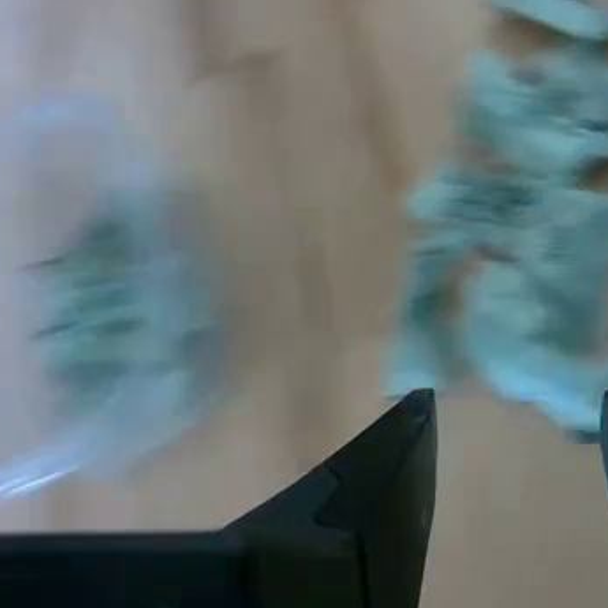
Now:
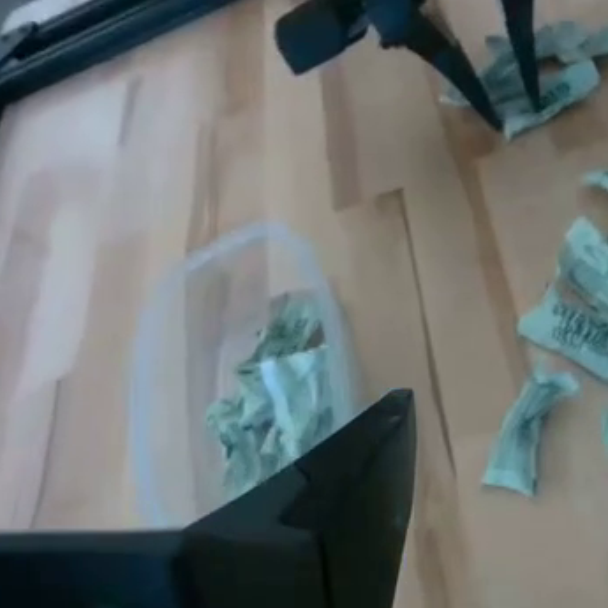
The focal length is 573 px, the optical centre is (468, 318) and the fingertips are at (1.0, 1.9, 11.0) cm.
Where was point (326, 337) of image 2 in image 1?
[151, 251]
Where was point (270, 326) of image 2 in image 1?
[86, 227]
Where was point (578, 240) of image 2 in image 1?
[481, 81]
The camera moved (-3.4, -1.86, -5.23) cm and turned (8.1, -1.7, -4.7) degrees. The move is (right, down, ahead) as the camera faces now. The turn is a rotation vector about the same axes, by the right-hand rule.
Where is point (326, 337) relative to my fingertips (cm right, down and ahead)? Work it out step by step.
Same point in image 1: (151, 251)
Lens distortion: small
Without the rotation = (151, 251) rotated by (-8.1, 1.7, 4.7) degrees = (179, 308)
Shift in x = 179 - 326 = -147 px
Pixels from centre = 179 - 468 = -289 px
Depth = (focal length * move right - pixels from centre * move ahead) / shift = (573 * (-3.4) - (-289) * (-5.23)) / (-147) = (-1948.2 - 1511.47) / (-147) = -3459.67 / (-147) = 23.5 cm
Right of the camera = (x - centre x) * depth / focal length = (326 - 468) * 23.5 / 573 = -5.8 cm
Down from the camera = (y - centre y) * depth / focal length = (337 - 318) * 23.5 / 573 = 0.8 cm
From the fingertips = (right, down, depth) - fingertips = (-5.8, 0.8, 23.5) - (1.0, 1.9, 11.0) = (-6.8, -1.1, 12.5) cm
If I closed now, would that point be between the fingertips? no
